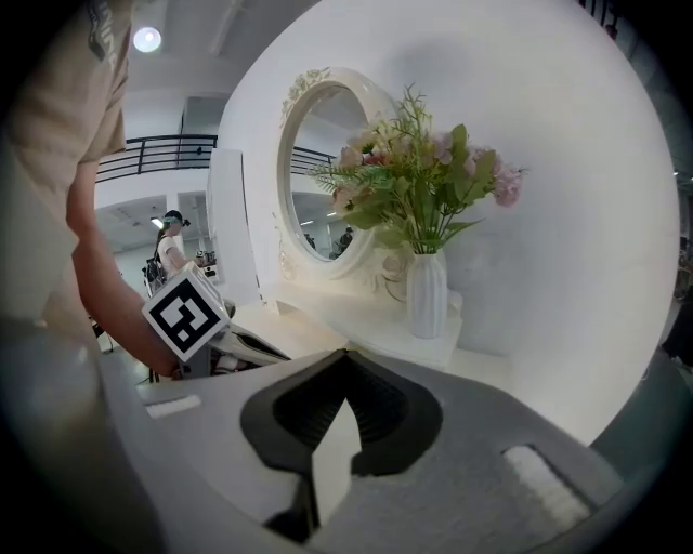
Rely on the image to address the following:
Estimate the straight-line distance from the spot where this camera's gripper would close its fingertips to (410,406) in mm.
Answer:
67

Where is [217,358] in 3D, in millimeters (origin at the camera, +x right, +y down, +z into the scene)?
(-141, 93, 140)

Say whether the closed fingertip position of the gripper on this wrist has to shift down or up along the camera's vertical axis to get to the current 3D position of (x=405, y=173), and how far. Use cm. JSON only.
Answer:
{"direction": "up", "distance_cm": 16.8}

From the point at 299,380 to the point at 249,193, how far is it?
1.284 m

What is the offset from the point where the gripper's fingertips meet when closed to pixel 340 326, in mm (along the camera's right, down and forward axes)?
(-5, 47, 196)

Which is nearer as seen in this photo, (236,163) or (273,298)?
(273,298)

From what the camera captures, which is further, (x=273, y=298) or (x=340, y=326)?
(x=273, y=298)

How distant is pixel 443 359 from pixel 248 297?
1335mm

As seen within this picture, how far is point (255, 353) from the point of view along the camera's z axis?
7.07 inches

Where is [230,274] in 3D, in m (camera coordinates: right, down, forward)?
(-0.860, 0.005, 1.062)

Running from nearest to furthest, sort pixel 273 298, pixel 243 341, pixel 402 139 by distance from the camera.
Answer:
pixel 402 139 → pixel 243 341 → pixel 273 298

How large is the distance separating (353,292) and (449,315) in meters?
0.239

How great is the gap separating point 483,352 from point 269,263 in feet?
3.169

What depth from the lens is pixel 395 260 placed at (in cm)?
29.9

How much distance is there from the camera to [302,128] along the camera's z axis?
48.3 cm

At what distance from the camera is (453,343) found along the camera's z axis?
202 mm

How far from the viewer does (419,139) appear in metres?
0.135

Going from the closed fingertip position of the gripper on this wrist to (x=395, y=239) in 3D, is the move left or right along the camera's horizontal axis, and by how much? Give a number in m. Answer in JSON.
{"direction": "right", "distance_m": 0.068}

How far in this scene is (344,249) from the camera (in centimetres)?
45.1

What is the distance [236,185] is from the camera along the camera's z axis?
1.028m

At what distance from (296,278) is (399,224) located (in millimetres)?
522

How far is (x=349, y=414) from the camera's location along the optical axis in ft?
0.650

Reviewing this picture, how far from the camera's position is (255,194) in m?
0.897

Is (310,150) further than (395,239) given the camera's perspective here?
Yes

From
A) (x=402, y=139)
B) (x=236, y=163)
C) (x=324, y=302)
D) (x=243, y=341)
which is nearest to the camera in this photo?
(x=402, y=139)

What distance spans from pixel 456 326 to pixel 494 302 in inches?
3.79

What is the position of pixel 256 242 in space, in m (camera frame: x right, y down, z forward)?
(-0.620, -0.210, 1.029)
